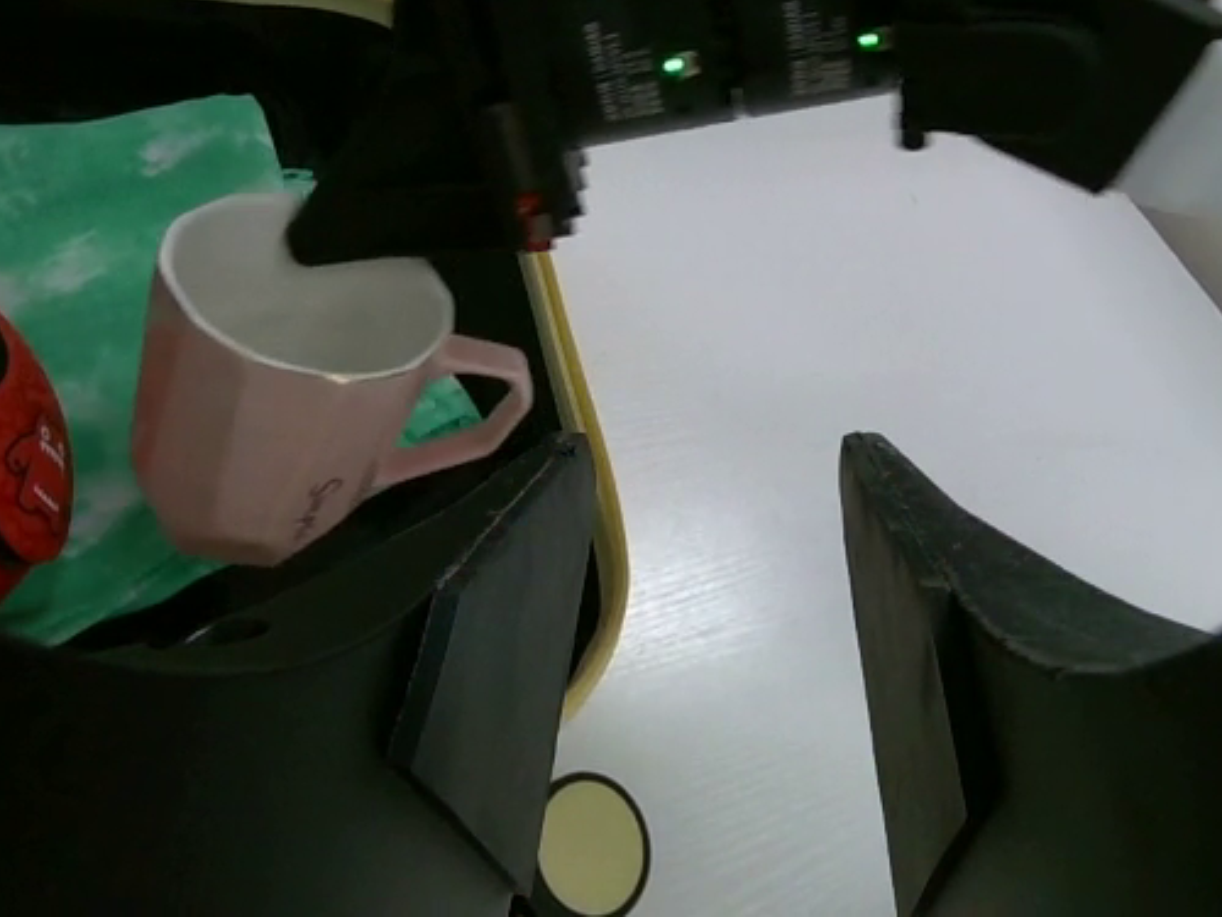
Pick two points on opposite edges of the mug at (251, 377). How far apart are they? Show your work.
True size ≈ 10.4 cm
Edges: (132, 440), (440, 280)
Apparent size = sqrt((440 - 132)^2 + (440 - 280)^2) = 347 px
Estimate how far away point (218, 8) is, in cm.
48.2
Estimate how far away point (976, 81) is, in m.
0.255
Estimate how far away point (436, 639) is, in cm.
7.8
